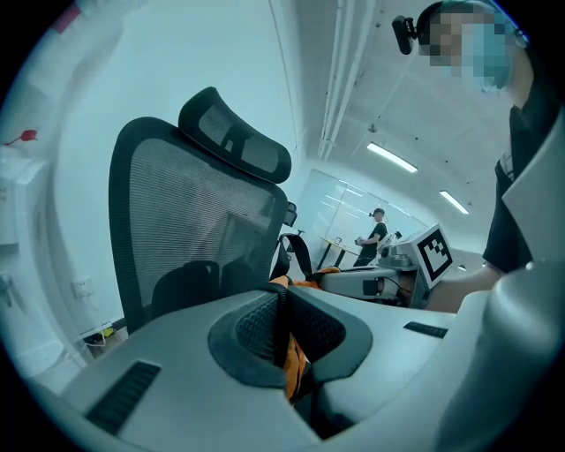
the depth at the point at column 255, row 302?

3.0 in

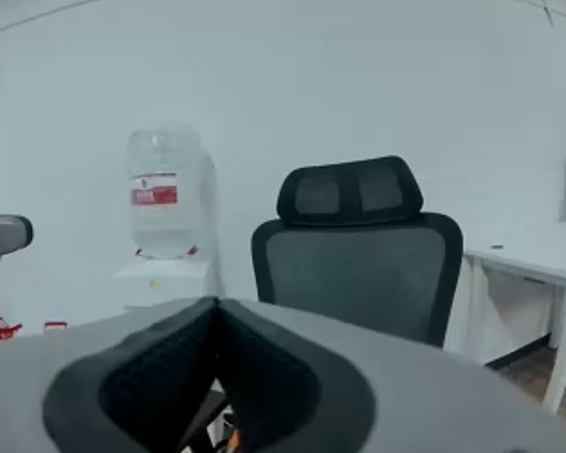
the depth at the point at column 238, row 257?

44.4 in

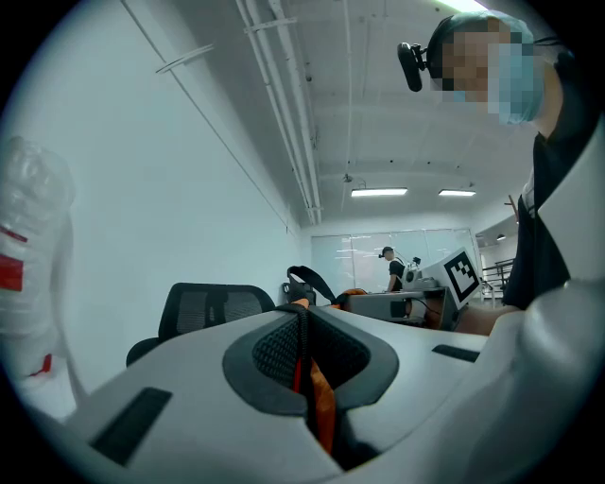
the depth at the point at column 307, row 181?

93.4 in

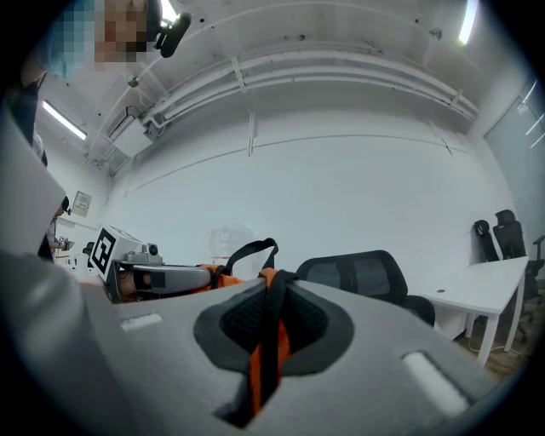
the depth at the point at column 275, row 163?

41.9 in

